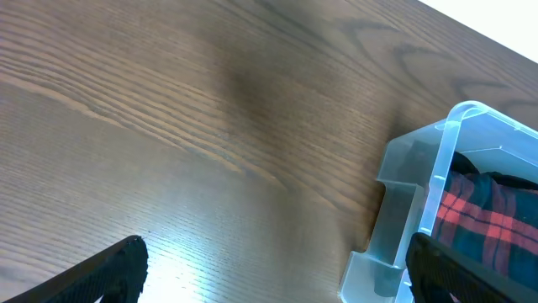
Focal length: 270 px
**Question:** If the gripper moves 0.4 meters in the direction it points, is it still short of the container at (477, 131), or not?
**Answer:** No.

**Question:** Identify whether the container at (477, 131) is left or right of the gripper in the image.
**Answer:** The answer is right.

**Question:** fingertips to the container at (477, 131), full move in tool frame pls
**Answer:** Move the gripper 0.230 meters right, 0.040 meters down and 0.210 meters forward.

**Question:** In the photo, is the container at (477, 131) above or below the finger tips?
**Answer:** In the photo, the container at (477, 131) is above the finger tips.

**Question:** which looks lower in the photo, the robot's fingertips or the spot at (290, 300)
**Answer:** The spot at (290, 300) is lower in the photo.

